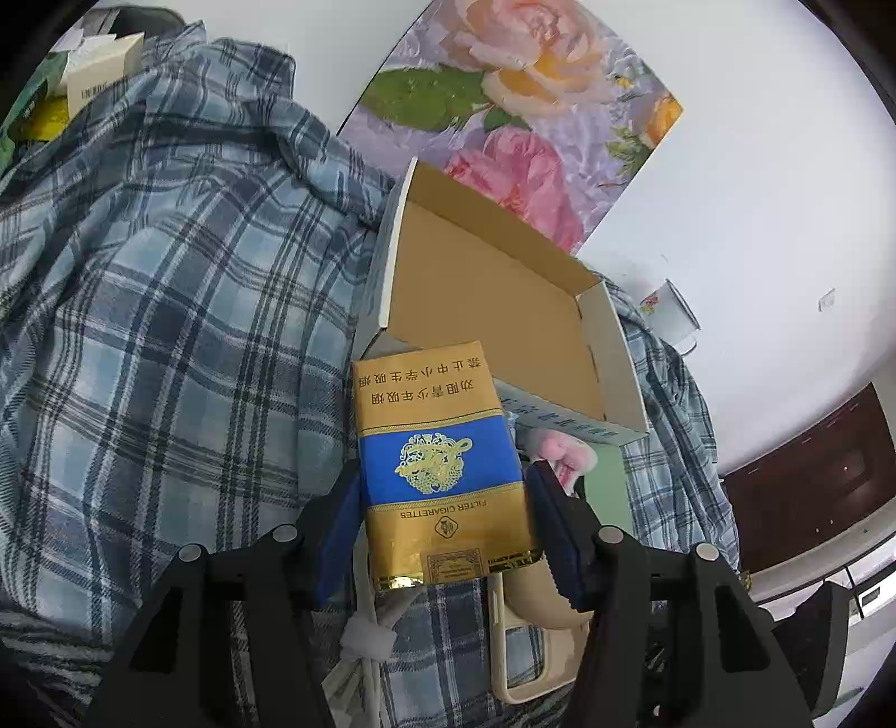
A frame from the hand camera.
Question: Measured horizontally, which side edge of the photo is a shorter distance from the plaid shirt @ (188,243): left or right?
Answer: left

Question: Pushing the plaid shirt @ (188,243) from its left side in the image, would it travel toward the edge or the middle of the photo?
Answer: the middle

